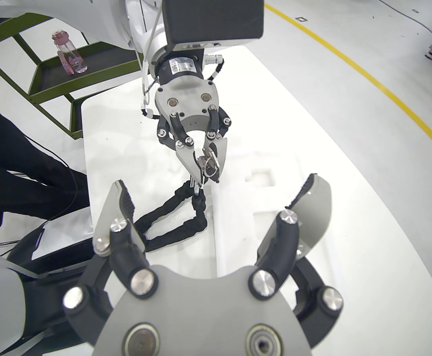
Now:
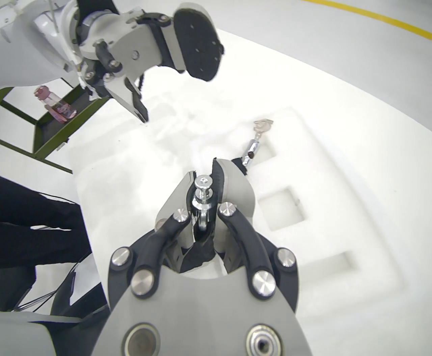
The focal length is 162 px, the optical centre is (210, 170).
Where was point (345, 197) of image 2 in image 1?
hidden
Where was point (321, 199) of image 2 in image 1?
hidden
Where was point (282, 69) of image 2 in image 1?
[296, 118]
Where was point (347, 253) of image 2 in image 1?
hidden
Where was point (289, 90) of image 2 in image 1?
[296, 137]
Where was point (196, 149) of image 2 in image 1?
hidden
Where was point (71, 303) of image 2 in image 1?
[33, 258]
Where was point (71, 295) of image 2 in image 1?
[34, 250]
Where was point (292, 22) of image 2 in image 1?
[310, 63]
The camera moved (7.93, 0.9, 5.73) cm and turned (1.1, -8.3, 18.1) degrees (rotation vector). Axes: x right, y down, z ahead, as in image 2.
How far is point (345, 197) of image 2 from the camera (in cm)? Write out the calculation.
Match in image 1: hidden, so can't triangulate
Depth by eye ~ 19.5 cm
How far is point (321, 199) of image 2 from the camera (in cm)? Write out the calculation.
Match in image 1: hidden, so can't triangulate
Depth by eye ~ 20.4 cm
